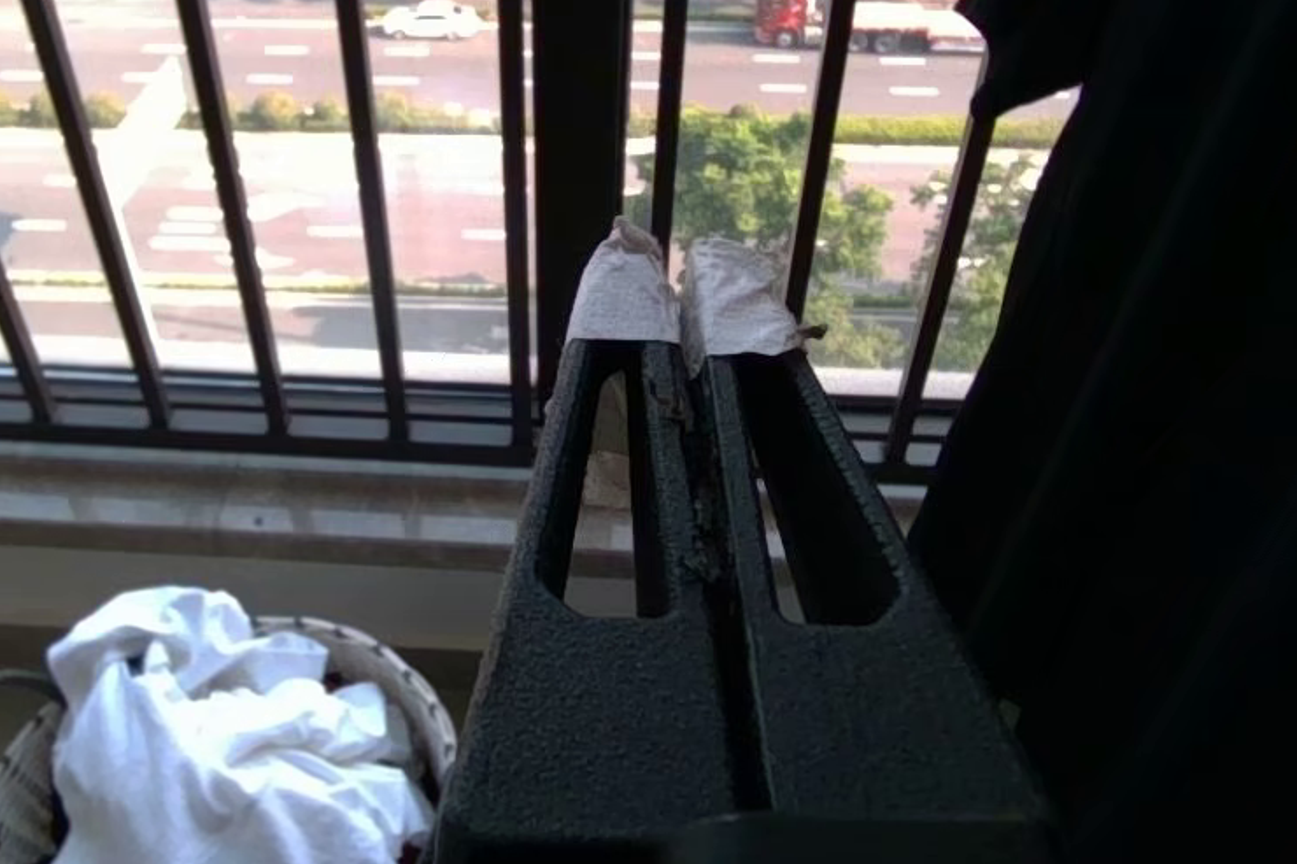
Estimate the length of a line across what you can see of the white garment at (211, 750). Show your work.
Actual span: about 27.9 cm
Endpoints: (56, 749), (410, 752)
Span in pixels = sqrt((410 - 56)^2 + (752 - 749)^2) = 354 px
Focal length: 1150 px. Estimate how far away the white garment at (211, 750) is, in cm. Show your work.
Depth = focal length * actual span / span in pixels = 1150 * 27.9 / 354 = 90.6 cm
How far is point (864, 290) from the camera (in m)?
1.117
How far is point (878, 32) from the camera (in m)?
0.926
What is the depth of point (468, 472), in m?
1.250
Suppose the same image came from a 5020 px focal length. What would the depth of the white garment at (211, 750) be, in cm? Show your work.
Depth = focal length * actual span / span in pixels = 5020 * 27.9 / 354 = 395.6 cm
